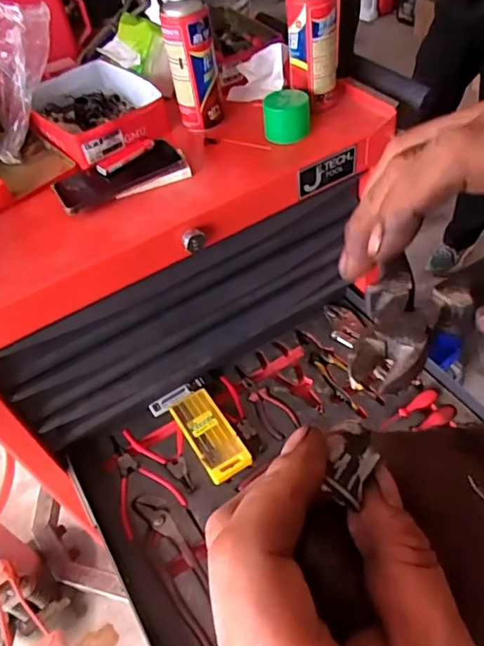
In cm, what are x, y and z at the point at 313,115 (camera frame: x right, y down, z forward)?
(10.2, -29.4, 74.6)

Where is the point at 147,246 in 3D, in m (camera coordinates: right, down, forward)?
(-0.114, -0.093, 0.637)

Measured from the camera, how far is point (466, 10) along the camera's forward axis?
1.220 metres

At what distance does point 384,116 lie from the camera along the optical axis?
747mm

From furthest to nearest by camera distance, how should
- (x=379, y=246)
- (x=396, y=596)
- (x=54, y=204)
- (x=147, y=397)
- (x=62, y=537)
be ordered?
1. (x=62, y=537)
2. (x=147, y=397)
3. (x=54, y=204)
4. (x=379, y=246)
5. (x=396, y=596)

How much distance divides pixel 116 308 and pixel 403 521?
0.566 m

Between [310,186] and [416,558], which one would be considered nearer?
[416,558]

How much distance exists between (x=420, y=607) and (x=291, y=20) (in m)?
0.741

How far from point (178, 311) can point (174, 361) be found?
0.101 meters

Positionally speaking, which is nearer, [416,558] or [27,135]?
[416,558]

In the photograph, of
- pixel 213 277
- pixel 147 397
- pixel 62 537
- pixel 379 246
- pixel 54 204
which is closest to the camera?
pixel 379 246

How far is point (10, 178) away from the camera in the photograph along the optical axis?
754mm

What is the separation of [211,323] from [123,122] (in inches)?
12.21

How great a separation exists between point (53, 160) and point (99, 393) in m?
0.347

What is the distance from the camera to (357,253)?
229 millimetres

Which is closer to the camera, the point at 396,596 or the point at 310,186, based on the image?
the point at 396,596

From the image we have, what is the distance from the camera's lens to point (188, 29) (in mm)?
675

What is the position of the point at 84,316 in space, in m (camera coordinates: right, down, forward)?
(-0.198, -0.008, 0.657)

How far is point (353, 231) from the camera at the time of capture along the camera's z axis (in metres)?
0.229

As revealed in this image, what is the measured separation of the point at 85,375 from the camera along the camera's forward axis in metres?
0.729

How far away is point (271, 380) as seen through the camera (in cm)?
88.5

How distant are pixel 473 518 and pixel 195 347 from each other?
0.661 metres

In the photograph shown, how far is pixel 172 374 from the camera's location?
0.833 m
